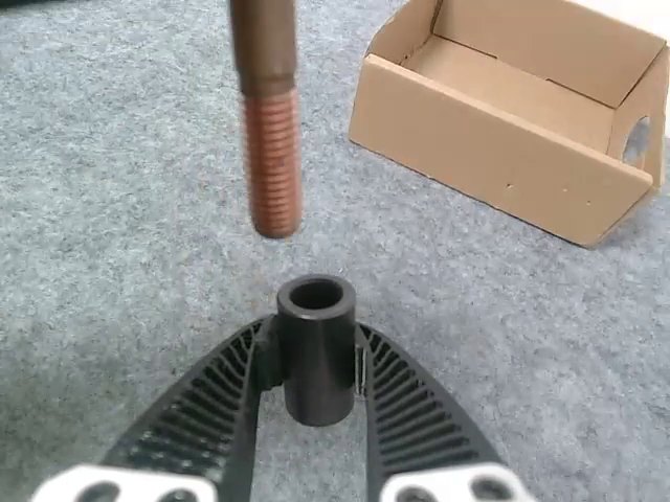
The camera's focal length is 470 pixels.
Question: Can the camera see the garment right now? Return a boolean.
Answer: false

